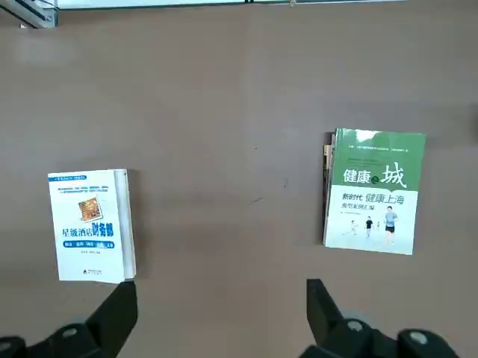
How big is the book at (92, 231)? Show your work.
Actual size: about 23.3 cm
Edges: (87, 171), (97, 281)
Apparent size = sqrt((97 - 87)^2 + (281 - 171)^2) = 110 px
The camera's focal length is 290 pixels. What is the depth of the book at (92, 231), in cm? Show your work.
Depth = focal length * actual size / apparent size = 290 * 23.3 / 110 = 61.4 cm
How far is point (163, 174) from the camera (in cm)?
62.9
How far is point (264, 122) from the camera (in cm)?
61.3
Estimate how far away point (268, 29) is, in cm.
60.0
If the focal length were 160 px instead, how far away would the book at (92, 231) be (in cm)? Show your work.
Depth = focal length * actual size / apparent size = 160 * 23.3 / 110 = 33.9 cm
